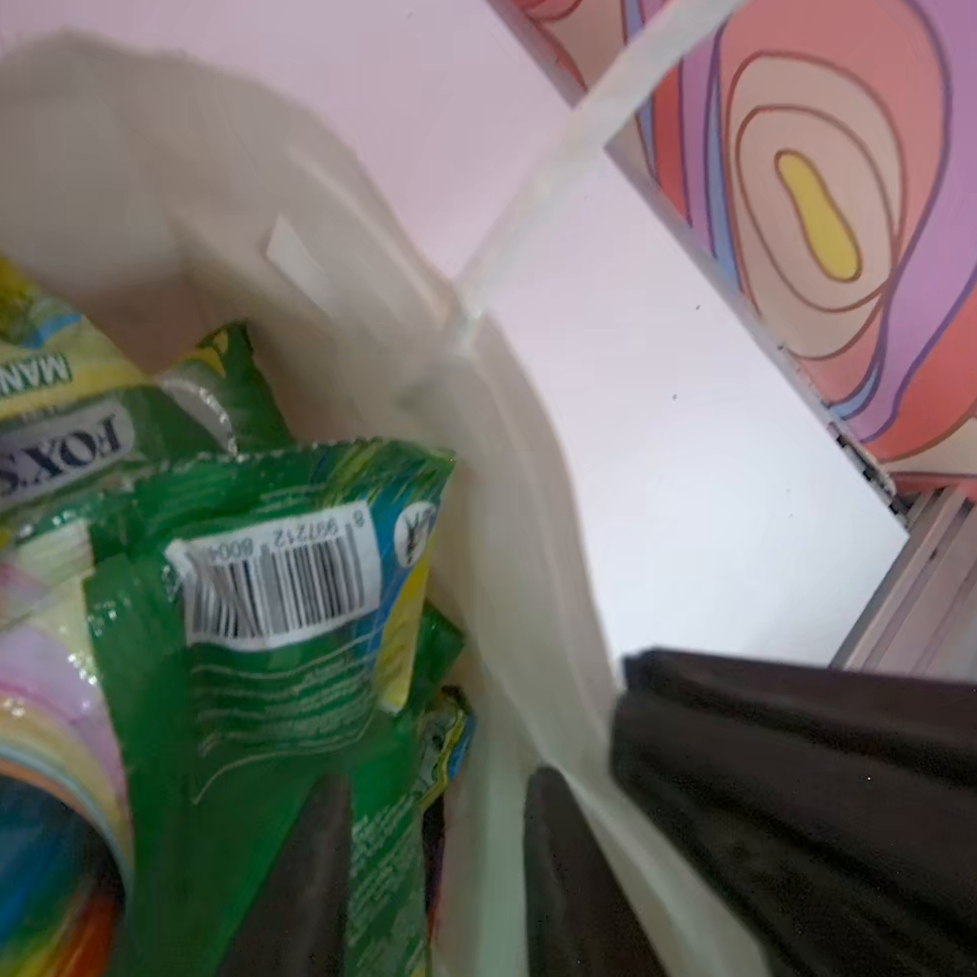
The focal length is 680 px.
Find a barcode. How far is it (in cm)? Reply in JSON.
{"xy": [281, 636], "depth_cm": 11.5}
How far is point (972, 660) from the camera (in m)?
0.460
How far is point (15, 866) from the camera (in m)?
0.087
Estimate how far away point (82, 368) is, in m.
0.140
